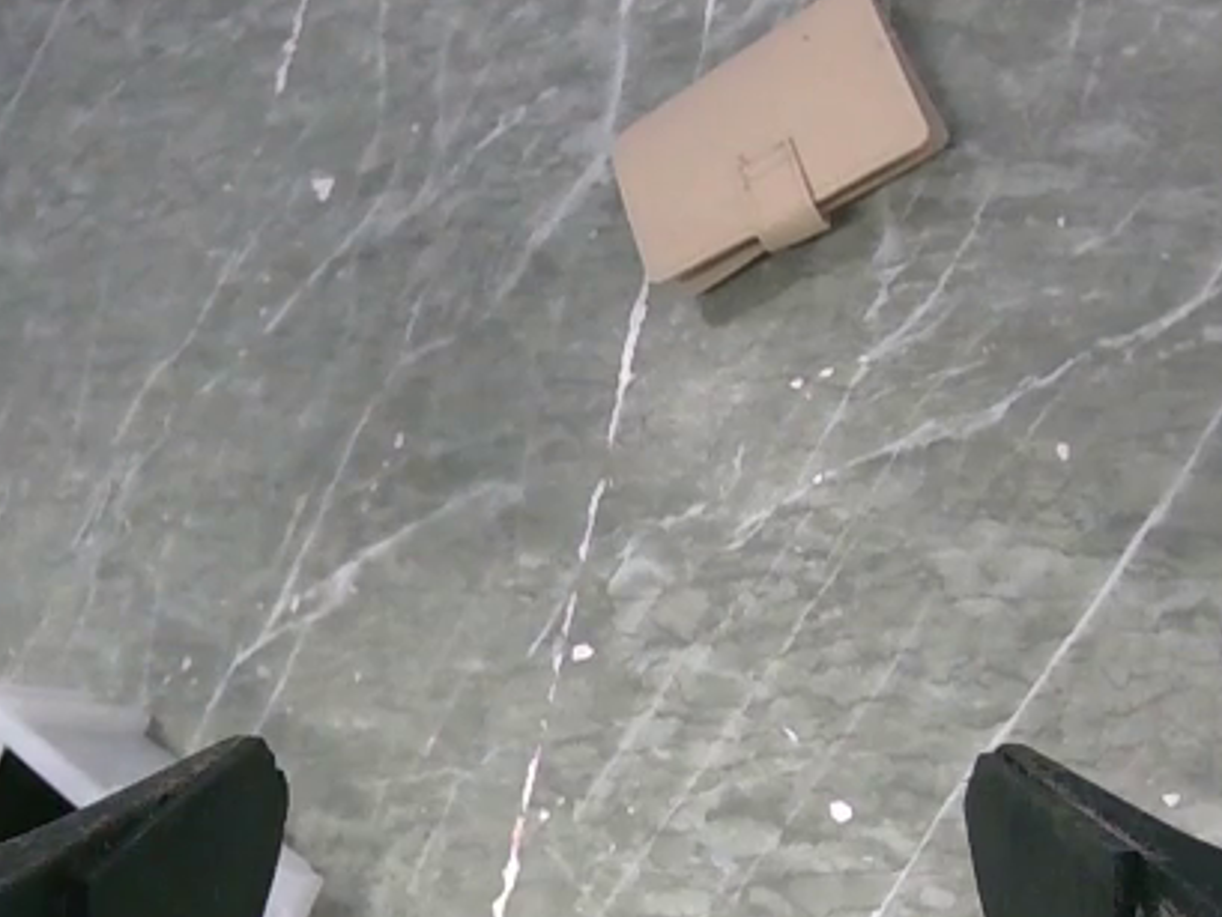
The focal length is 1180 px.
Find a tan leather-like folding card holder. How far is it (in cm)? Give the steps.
Location: (736, 171)
Edges: (637, 237), (903, 60)
Span in pixels = √((903 − 637)² + (237 − 60)²) = 320 px
Actual span ≈ 10.5 cm
Depth = focal length × actual span / span in pixels = 1180 × 10.5 / 320 = 38.7 cm
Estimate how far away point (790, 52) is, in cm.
40.2
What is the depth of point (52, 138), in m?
0.631
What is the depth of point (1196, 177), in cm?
35.3
